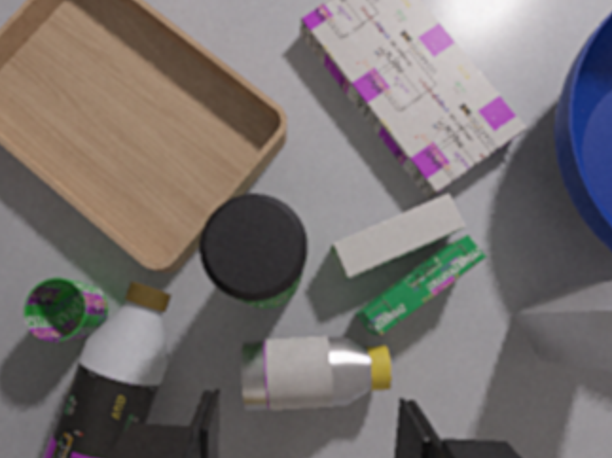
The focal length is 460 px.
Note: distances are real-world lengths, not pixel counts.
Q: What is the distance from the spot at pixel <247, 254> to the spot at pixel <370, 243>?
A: 132 millimetres
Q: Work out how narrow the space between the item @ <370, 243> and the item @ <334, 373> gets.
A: 40 millimetres
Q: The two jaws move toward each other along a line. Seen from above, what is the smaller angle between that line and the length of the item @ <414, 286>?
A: 39°
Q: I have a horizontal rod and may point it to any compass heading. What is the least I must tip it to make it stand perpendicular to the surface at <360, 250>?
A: 90°
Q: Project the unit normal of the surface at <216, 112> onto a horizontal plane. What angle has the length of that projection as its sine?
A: 0°
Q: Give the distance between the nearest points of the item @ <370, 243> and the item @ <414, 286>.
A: 5 millimetres
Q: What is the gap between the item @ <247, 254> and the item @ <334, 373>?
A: 22 millimetres
